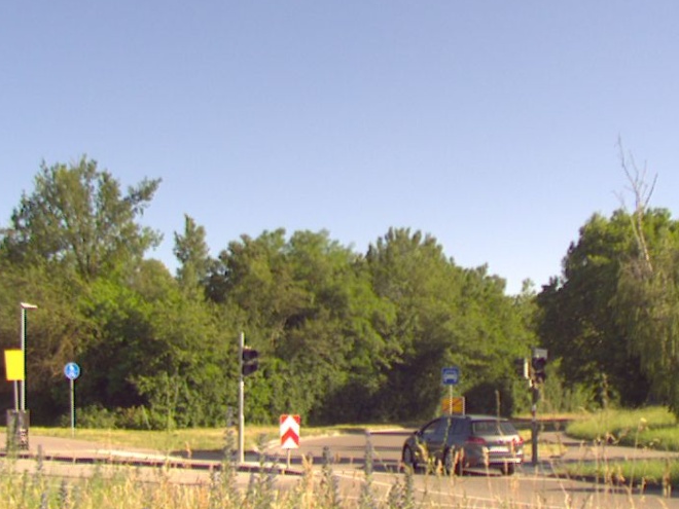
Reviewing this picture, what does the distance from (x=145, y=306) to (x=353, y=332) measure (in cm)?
1426

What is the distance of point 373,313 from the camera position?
73408 mm

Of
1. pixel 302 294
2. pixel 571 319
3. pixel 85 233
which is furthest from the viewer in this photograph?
pixel 302 294

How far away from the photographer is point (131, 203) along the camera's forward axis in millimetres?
66375

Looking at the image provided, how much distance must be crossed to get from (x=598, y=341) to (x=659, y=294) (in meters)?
32.3

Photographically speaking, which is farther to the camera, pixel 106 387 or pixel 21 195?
pixel 21 195

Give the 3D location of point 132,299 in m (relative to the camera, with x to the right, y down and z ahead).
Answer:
(-12.96, 2.75, 64.07)

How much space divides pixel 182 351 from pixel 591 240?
1087 inches

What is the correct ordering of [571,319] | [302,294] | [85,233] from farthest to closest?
1. [302,294]
2. [571,319]
3. [85,233]

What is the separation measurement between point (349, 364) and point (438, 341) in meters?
9.68

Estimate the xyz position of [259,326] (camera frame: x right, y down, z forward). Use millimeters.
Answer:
(-5338, 4669, 68520)

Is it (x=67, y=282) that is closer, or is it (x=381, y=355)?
(x=67, y=282)

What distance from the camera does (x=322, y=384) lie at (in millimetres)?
70274

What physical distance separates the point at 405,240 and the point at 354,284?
880 centimetres

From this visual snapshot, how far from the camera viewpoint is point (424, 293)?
261 ft

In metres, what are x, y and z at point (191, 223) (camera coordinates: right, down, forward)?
(-11.09, -2.16, 77.58)

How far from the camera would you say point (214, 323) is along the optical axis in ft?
214

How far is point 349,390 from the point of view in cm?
7299

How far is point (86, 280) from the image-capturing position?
65859 millimetres

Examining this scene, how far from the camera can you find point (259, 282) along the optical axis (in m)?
72.2

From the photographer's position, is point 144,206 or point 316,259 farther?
point 316,259

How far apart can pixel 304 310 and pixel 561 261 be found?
20.6m

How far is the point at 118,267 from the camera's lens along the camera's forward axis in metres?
66.9
